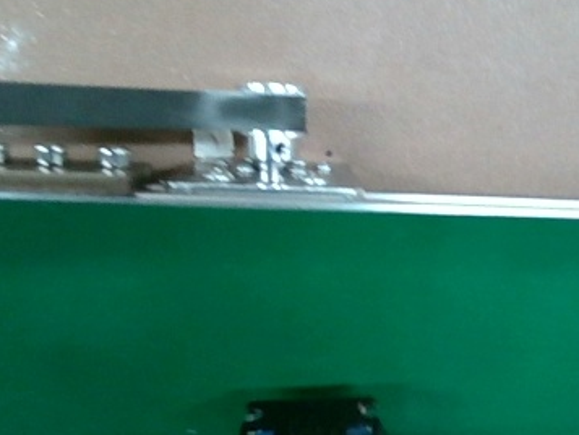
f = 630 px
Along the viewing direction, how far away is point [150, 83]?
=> 21.9 cm
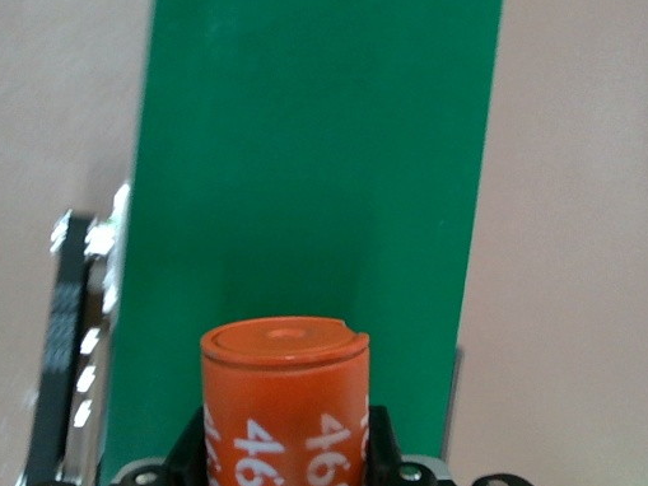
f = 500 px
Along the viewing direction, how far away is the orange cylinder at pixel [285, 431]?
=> 11.3 cm
